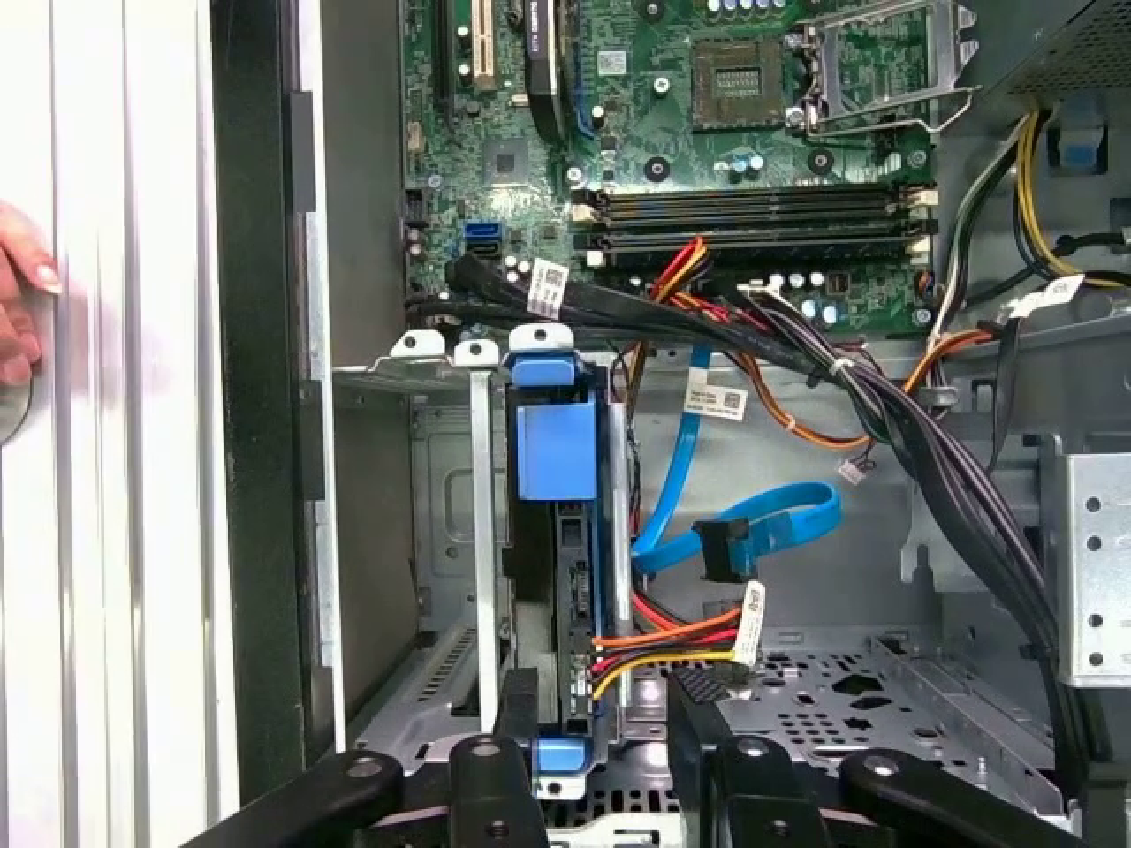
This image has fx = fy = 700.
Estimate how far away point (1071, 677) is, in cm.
18.1
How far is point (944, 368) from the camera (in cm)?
30.2
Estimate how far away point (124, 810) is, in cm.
37.0
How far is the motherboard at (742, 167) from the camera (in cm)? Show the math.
Real span ≈ 24.5 cm
Opposite edges: (405, 167), (932, 167)
Span in pixels = 932 - 405 = 527 px
Depth = focal length · real span / span in pixels = 700 · 24.5 / 527 = 32.5 cm
